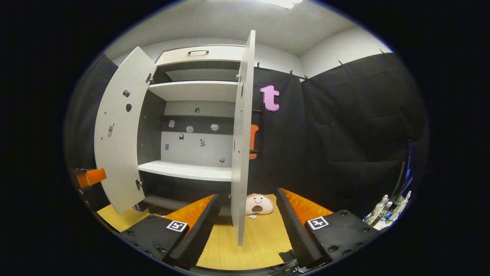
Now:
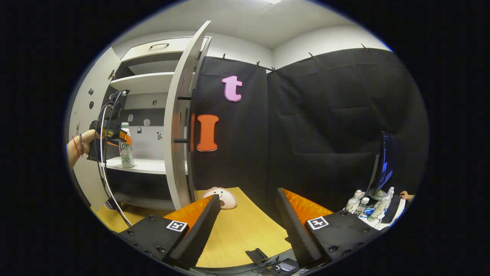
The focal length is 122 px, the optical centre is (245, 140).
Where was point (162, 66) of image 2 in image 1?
[202, 74]
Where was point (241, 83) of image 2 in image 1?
[278, 93]
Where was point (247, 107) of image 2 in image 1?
[285, 117]
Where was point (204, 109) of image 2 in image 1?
hidden
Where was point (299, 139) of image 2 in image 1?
[334, 148]
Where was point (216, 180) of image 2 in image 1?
[256, 187]
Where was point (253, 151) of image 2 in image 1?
[291, 160]
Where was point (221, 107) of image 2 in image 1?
[261, 116]
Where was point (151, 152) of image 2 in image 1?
[194, 158]
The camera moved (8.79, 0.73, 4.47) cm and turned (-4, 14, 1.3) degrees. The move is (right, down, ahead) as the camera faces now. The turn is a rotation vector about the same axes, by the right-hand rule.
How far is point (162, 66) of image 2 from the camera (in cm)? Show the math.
Same point in image 1: (202, 74)
Lens distortion: too large to triangulate
Depth: about 49.8 cm
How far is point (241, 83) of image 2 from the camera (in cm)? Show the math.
Same point in image 1: (278, 93)
Lens distortion: too large to triangulate
Depth: about 115.7 cm
